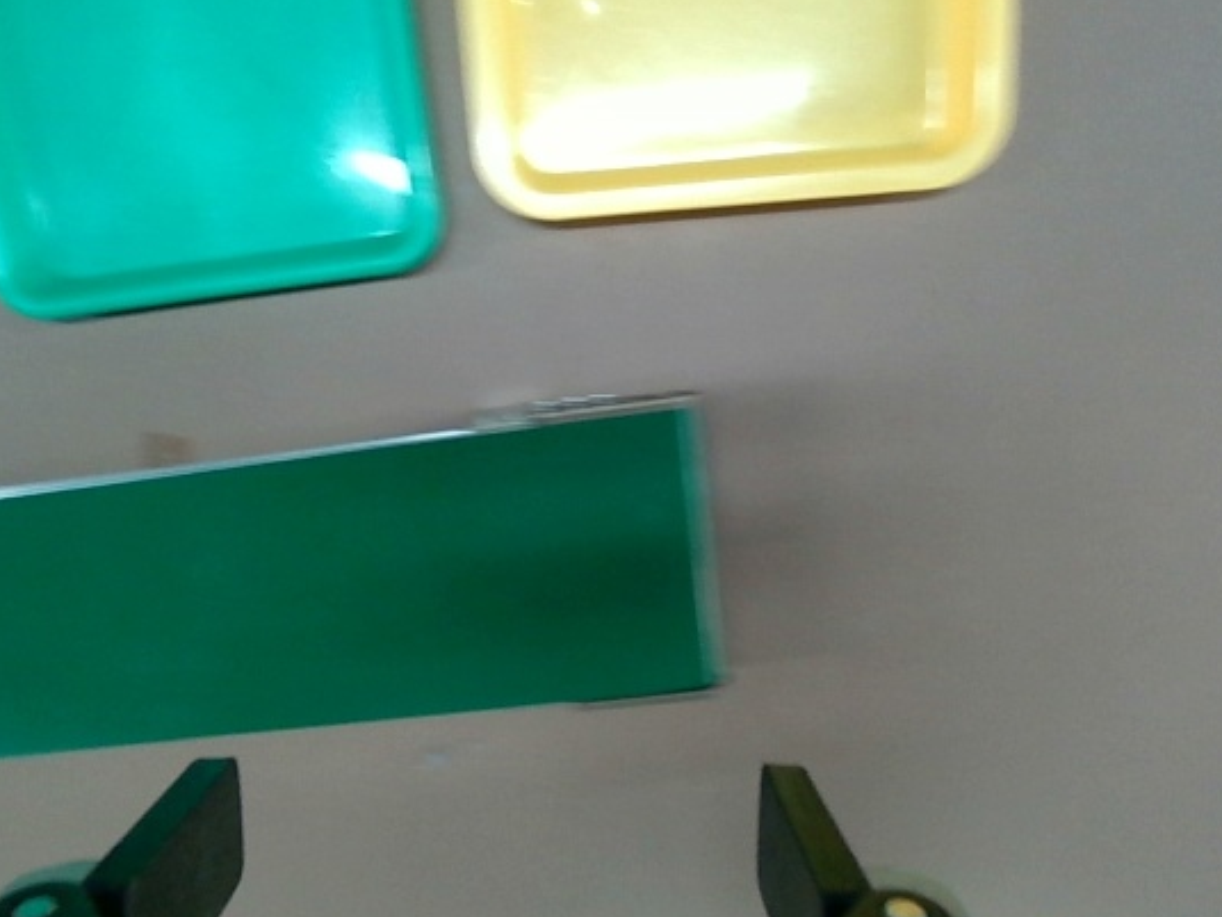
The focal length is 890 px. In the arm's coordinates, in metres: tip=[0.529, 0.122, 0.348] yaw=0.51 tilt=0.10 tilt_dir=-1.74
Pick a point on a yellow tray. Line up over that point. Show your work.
Yellow tray: at (664, 60)
Where the gripper would land: (574, 475)
Error right in the image ≈ 0.045 m
Error up in the image ≈ 0.208 m
Image right, in the arm's axes = (cos(yaw), sin(yaw)) = (cos(0.51), sin(0.51)) = (0.873, 0.488)
Image up, in the arm's axes = (-sin(yaw), cos(yaw)) = (-0.488, 0.873)
Move = error right × image right + error up × image up = 0.045 × (0.873, 0.488) + 0.208 × (-0.488, 0.873) = (-0.062, 0.204) m
New position = tip + move = (0.529, 0.122) + (-0.062, 0.204) = (0.467, 0.326) m
Distance to move = √((-0.062)² + 0.204²) = 0.213 m
Lined up to begin with (within 0.02 m)? 0.213 ≥ 0.02, so no
